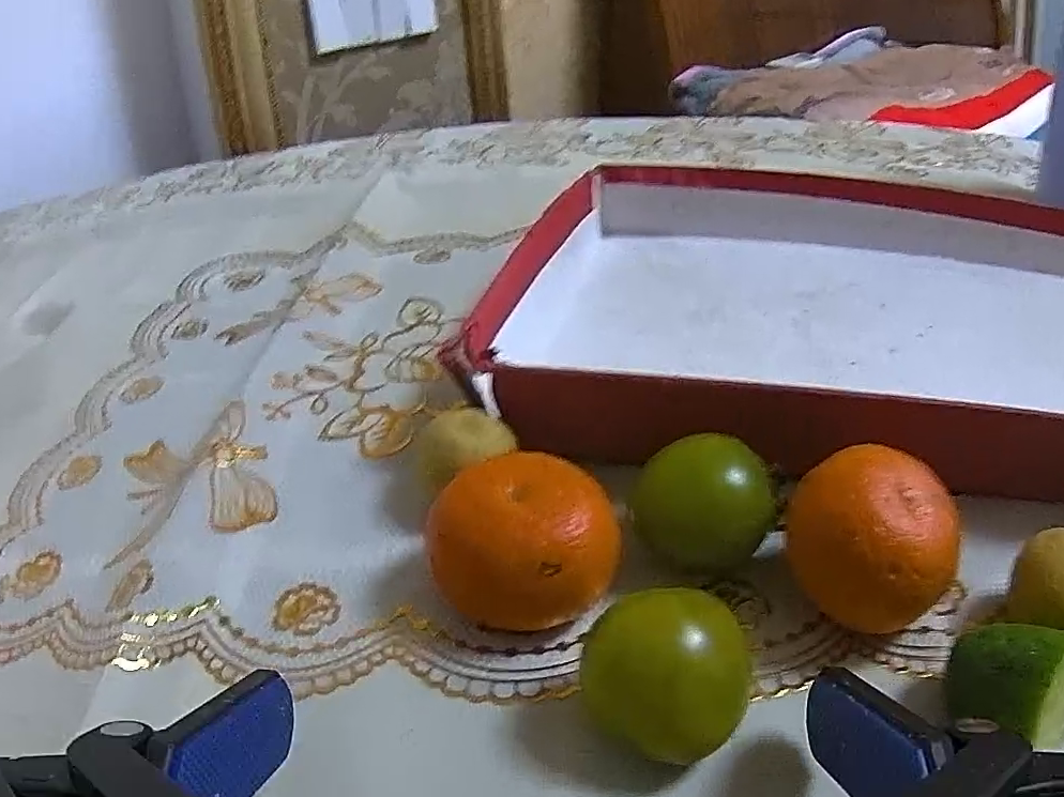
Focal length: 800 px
Q1. Would cropping away the left half of the photo leave the part of the cloth at (92, 465) in it? Format: JSON
A1. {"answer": "no"}

Q2. If the camera were level and pointing due south, would the red-rimmed box at (1050, 354) be toward the west or east? Format: JSON
A2. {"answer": "west"}

